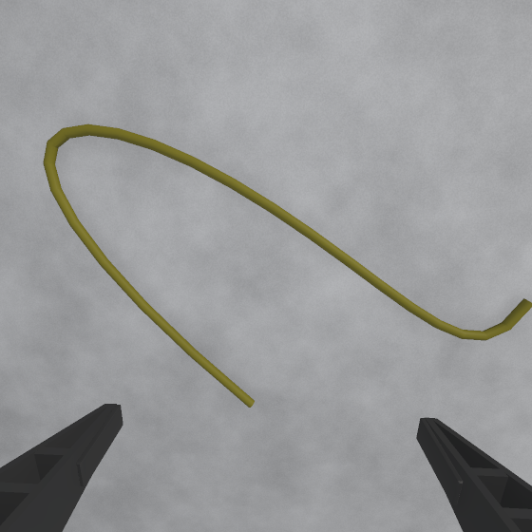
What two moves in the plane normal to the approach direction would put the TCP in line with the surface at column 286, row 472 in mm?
right: 11 mm and down: 138 mm
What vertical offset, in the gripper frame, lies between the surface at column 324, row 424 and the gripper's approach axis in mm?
down: 95 mm
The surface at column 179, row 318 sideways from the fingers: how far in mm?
left: 60 mm
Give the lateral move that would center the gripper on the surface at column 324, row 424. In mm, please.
right: 36 mm
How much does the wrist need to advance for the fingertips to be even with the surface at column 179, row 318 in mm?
105 mm
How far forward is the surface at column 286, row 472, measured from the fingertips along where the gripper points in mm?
100 mm
